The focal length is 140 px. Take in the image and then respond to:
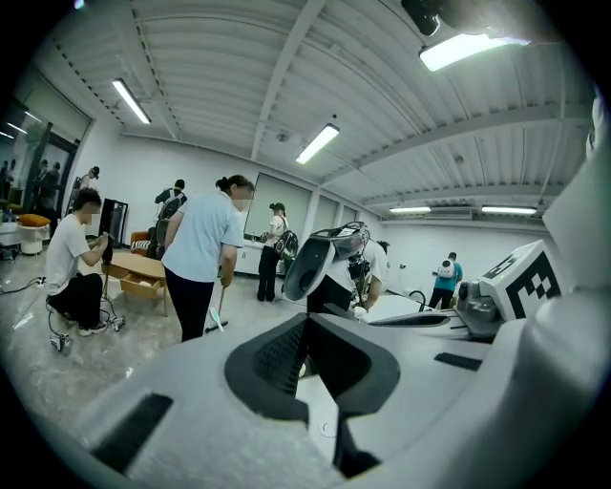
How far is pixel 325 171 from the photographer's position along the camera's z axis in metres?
3.374

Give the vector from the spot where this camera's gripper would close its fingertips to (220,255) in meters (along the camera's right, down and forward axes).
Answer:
(-0.492, 0.015, 0.638)

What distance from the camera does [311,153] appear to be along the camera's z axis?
216.9cm

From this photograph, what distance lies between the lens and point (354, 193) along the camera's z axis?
13.828 ft

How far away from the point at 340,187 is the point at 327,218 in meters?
1.003

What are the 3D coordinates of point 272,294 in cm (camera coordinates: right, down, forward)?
(-54.1, 84.7, 227.3)

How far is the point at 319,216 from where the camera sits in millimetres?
4291

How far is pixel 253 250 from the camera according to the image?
296.8 centimetres

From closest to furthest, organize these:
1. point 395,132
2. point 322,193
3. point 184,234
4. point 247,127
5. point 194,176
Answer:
1. point 184,234
2. point 395,132
3. point 247,127
4. point 194,176
5. point 322,193

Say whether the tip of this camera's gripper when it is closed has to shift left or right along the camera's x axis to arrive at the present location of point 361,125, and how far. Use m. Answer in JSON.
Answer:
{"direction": "right", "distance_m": 0.799}

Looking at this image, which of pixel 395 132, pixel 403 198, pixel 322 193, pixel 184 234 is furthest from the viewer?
pixel 322 193

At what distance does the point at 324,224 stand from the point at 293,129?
2.803 m

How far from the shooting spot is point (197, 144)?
7.891 feet

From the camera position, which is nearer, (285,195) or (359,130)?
(359,130)

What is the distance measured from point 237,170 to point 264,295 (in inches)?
116.31

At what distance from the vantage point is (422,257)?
3697 mm

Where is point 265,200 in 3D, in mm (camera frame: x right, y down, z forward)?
(-1021, -1124, 3576)

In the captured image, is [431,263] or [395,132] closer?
[395,132]

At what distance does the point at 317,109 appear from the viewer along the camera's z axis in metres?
1.550

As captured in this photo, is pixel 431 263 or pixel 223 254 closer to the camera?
pixel 223 254

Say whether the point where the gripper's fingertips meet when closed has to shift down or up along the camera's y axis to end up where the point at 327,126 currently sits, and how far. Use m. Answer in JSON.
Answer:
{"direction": "up", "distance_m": 1.528}

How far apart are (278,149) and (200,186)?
196.0 cm

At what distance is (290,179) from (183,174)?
2673mm

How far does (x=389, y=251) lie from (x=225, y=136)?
5.822 metres

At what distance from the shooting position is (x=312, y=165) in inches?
126.83

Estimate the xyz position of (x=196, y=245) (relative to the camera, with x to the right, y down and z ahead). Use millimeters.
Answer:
(-570, 13, 649)

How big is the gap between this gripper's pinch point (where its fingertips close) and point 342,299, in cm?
91.1
